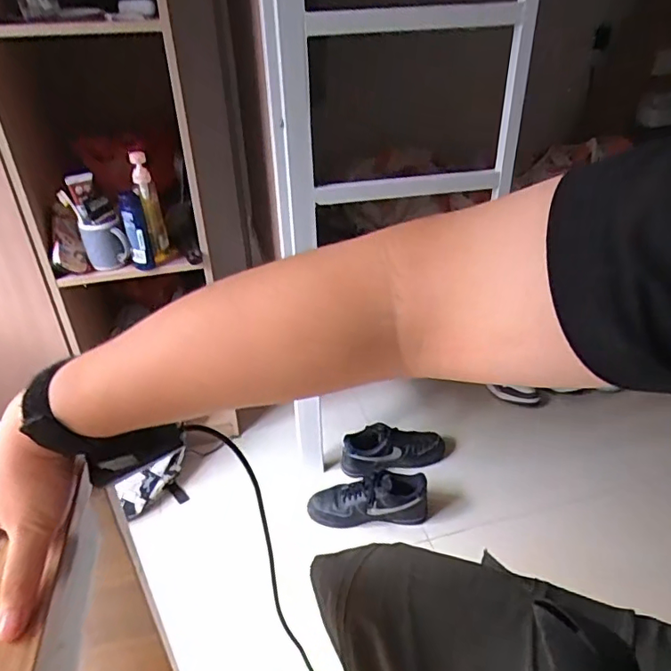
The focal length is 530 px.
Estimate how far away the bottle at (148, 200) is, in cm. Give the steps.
Edge pixels: (133, 149), (165, 260)
True size ≈ 25.8 cm
Apparent size = √((165 - 133)² + (260 - 149)²) = 116 px
Distance from the camera = focal length · true size / apparent size = 530 · 25.8 / 116 = 117.9 cm
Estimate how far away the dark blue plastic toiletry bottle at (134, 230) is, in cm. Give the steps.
Edge pixels: (126, 191), (147, 270)
True size ≈ 18.1 cm
Apparent size = √((147 - 126)² + (270 - 191)²) = 82 px
Distance from the camera = focal length · true size / apparent size = 530 · 18.1 / 82 = 117.0 cm
